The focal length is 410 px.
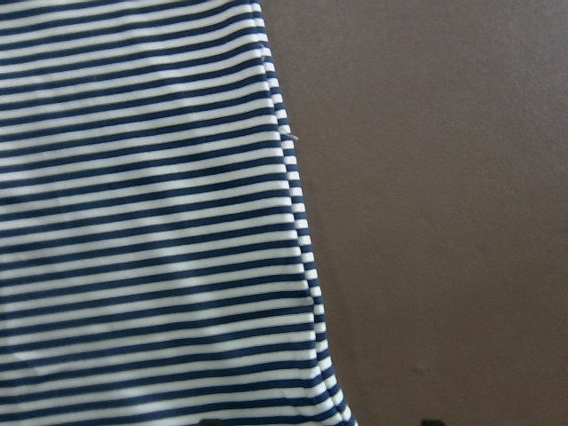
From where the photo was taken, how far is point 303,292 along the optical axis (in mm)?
154

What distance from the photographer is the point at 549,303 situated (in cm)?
15.6

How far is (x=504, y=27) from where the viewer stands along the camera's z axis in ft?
0.546

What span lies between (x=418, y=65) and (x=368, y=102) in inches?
1.00

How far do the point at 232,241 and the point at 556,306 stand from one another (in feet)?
0.413

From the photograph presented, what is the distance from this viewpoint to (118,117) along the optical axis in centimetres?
16.7

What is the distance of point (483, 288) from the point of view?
0.516ft

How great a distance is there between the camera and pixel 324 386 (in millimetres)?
148

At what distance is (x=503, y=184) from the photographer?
161 millimetres

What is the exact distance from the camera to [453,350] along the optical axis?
0.508 ft

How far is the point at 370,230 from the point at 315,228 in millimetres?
21

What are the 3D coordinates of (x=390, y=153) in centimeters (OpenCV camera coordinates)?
(4.2, -2.3, 16.2)

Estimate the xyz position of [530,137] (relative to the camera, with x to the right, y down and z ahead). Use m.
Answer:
(0.097, -0.030, 0.162)

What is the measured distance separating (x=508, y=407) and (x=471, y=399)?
0.014m

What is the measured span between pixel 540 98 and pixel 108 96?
0.573 ft

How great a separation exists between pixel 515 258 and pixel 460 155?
4.5cm

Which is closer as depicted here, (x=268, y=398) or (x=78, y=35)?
(x=268, y=398)

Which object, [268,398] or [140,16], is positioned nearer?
[268,398]

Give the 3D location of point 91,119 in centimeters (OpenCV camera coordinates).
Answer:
(-7.9, -3.8, 16.8)

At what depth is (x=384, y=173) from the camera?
162 mm
